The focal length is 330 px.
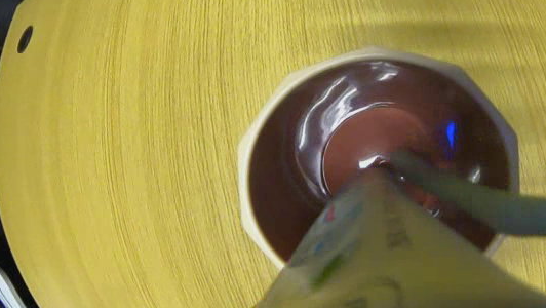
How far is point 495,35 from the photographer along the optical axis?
0.19m

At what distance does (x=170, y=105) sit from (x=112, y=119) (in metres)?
0.08

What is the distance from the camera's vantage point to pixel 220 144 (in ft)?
0.86

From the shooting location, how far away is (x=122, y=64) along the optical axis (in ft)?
1.01

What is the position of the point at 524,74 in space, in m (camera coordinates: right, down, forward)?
(0.180, -0.065, 0.181)

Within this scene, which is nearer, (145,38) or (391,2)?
(391,2)

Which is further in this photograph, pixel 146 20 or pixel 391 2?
pixel 146 20

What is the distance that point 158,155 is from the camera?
0.28 metres

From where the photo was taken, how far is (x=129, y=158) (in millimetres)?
298

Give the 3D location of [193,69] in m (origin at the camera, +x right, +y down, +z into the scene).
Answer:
(-0.073, -0.079, 0.273)

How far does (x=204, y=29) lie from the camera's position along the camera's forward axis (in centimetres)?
27.1

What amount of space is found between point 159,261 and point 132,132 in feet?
0.44

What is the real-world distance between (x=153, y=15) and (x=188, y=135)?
14.8 centimetres

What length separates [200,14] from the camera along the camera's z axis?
10.80 inches

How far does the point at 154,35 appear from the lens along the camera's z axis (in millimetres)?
293

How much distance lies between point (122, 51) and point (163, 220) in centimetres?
19.1

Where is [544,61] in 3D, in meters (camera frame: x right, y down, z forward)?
(0.199, -0.078, 0.174)

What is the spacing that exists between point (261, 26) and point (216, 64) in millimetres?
51

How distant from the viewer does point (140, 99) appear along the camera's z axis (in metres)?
0.29

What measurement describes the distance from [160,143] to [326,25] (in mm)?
180
